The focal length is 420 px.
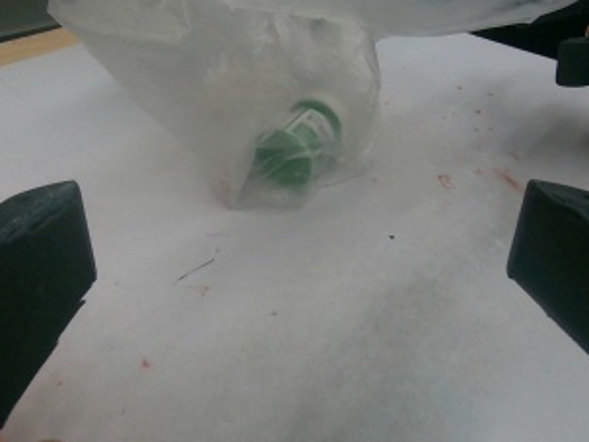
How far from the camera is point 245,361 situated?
179mm

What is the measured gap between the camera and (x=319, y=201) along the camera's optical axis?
0.828 ft

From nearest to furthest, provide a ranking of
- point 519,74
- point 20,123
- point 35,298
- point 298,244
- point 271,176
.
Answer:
point 35,298, point 298,244, point 271,176, point 20,123, point 519,74

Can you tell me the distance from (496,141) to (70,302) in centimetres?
30.8

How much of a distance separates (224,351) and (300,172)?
0.118 metres

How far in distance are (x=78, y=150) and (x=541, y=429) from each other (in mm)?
293

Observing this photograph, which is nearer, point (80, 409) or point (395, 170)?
point (80, 409)

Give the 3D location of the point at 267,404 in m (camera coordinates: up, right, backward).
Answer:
(-0.073, -0.011, -0.167)

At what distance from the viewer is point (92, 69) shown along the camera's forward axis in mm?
353

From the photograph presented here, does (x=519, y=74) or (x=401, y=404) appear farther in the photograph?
(x=519, y=74)

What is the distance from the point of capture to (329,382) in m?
0.176

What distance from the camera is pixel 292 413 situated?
0.543ft

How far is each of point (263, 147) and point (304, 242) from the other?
6.0 cm

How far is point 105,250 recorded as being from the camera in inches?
8.51

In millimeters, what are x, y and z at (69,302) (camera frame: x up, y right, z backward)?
(-15, -41, -75)

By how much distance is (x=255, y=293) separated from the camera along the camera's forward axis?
0.671ft

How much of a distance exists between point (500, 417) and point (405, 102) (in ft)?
0.802

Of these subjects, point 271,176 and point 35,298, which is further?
point 271,176

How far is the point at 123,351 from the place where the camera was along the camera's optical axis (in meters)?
0.177

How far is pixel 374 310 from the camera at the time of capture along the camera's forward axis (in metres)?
0.203

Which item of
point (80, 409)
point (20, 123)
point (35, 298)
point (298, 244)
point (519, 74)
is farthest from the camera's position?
point (519, 74)

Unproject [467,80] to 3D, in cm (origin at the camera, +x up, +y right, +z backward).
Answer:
(12.2, 15.1, -37.2)

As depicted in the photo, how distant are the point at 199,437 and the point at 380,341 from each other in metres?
0.087
